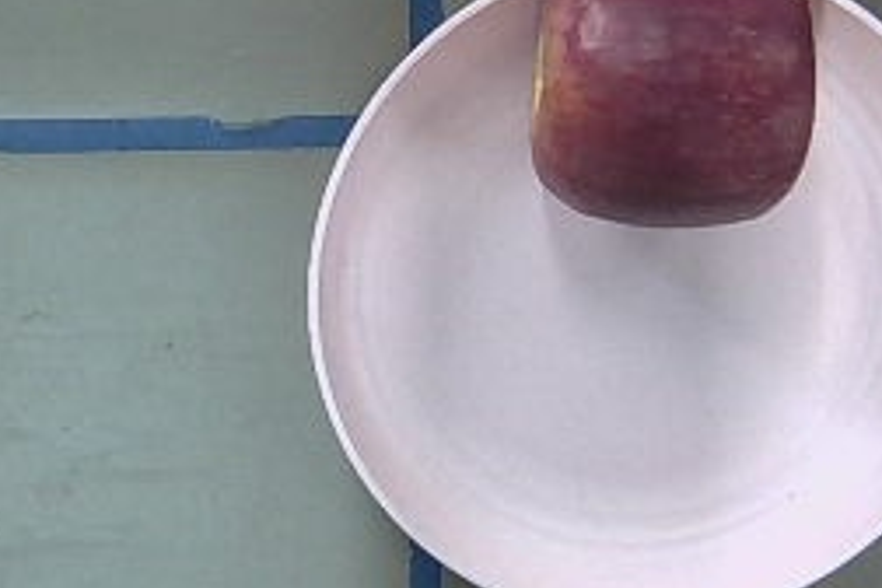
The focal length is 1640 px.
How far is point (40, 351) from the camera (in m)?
0.499
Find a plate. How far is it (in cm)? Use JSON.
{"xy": [631, 425], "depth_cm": 50.1}
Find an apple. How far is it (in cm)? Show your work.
Location: (677, 50)
Edges: (533, 87), (813, 87)
Size in the image = 813 - 533 = 280 px
Physical size ~ 7.0 cm
Depth = focal length * physical size / size in the image = 1640 * 7.0 / 280 = 41.0 cm
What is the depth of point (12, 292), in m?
0.495
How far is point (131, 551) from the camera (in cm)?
51.1
